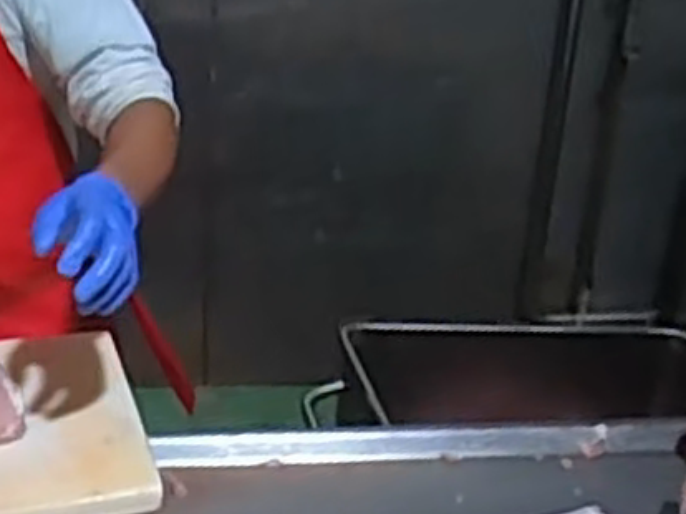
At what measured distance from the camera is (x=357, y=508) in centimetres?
140.2

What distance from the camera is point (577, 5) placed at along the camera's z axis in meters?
2.774

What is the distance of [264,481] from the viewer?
1.398 meters

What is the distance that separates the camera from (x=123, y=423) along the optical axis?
1.127m

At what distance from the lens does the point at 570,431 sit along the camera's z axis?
1508mm

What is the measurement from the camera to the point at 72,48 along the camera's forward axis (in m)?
1.357

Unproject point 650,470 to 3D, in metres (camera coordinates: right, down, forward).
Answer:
(0.388, 0.269, 1.486)

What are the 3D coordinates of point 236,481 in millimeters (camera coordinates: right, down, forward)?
(-128, 270, 1394)

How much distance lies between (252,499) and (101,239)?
0.488m

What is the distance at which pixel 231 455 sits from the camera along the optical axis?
4.662 feet

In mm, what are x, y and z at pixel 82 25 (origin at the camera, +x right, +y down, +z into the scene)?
(-306, -270, 1366)

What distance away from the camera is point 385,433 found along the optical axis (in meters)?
1.487

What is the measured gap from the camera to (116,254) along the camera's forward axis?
101.7 centimetres

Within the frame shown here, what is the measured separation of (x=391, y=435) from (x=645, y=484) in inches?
12.39
